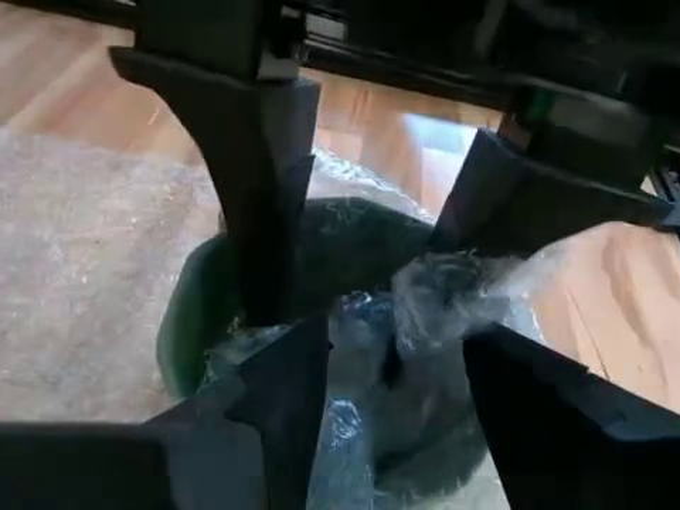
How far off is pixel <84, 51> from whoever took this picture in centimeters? 33.0 centimetres
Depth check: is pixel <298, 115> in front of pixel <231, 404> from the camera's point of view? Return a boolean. False
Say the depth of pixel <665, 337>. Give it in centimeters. 24.5 centimetres
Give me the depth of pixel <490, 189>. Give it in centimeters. 10.4 centimetres
